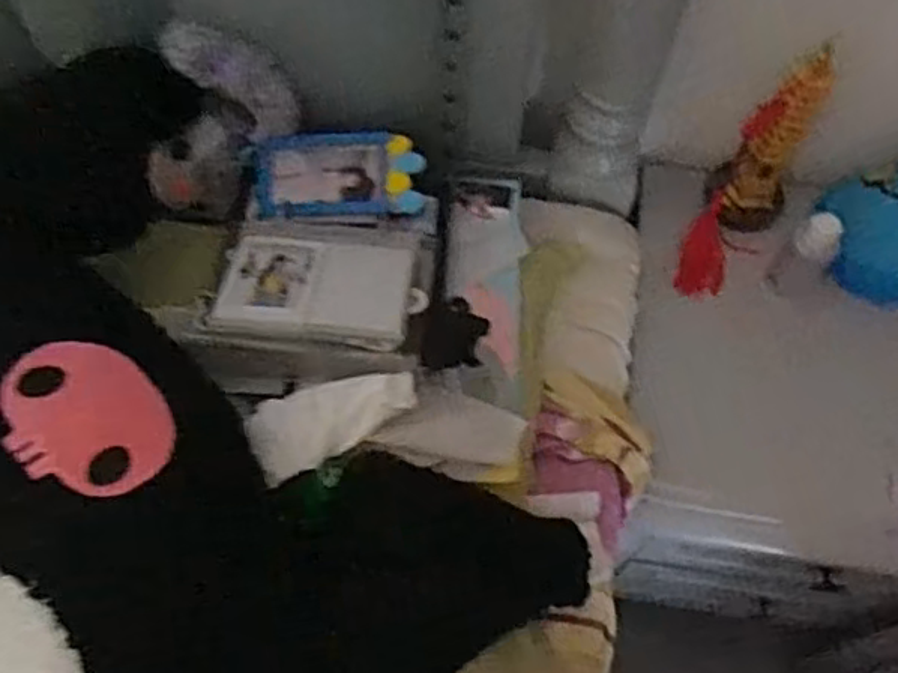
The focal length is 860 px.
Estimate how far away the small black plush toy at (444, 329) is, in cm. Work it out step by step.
Opposite edges: (409, 330), (489, 330)
Actual span ≈ 5.4 cm
Span in the image = 489 − 409 = 80 px
Distance = focal length × actual span ÷ span in the image = 860 × 5.4 ÷ 80 = 58.0 cm
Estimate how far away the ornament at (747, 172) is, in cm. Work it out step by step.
Opposite edges: (833, 43), (683, 295)
Actual span ≈ 26.7 cm
Span in the image = √((833 − 683)² + (295 − 43)²) = 293 px
Distance = focal length × actual span ÷ span in the image = 860 × 26.7 ÷ 293 = 78.4 cm
